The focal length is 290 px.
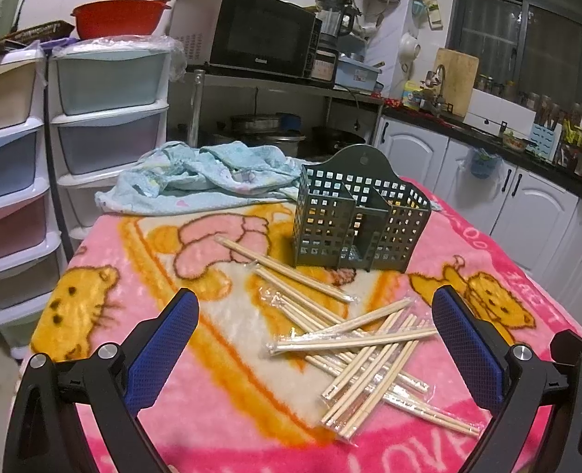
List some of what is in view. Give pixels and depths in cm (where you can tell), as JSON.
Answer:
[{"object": "crumpled light blue cloth", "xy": [204, 175], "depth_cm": 51.2}, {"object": "dark green perforated utensil basket", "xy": [357, 221]}]

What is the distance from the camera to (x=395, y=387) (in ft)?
0.766

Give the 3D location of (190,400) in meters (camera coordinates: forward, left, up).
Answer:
(0.203, 0.086, -0.139)

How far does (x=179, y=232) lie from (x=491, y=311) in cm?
48.7

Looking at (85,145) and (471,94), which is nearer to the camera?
(85,145)

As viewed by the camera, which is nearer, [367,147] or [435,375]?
[435,375]

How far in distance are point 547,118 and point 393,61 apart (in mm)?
1163

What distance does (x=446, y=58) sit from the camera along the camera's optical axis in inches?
59.48

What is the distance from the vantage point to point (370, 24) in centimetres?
128.4

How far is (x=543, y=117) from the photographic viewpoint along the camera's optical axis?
1.218 metres

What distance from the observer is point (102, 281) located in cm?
29.2

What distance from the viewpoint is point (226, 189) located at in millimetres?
535

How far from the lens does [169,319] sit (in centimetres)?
9.2

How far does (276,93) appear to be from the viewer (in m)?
1.347

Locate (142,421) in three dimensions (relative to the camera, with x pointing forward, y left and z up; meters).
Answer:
(0.173, 0.122, -0.151)

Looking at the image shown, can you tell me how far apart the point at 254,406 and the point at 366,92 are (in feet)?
5.193

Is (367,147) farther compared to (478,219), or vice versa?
(478,219)

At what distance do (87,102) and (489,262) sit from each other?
95.9 centimetres
